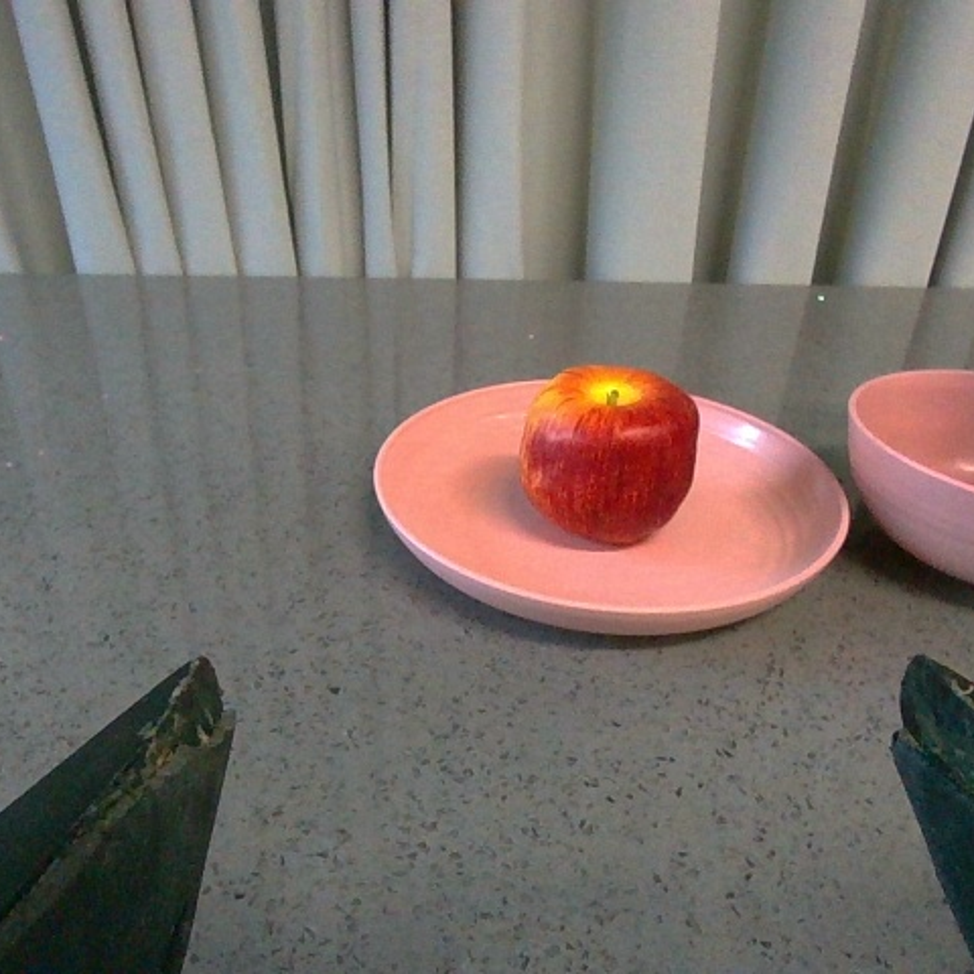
quick check: the apple left or right of the tool tip
Tell me briefly.
Answer: The apple? right.
In the approach direction, what's the distance between the fingertips and the apple? Tell me briefly.
Answer: It's 7.4 in.
